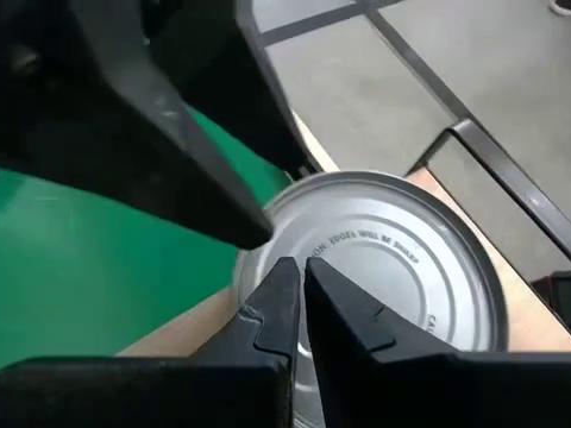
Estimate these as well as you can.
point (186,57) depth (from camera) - 14 cm
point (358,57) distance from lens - 154 cm
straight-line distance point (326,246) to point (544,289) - 101 cm
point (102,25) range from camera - 7 cm
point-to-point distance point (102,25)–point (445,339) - 11 cm
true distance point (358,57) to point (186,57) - 155 cm
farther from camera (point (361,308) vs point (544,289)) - Point (544,289)
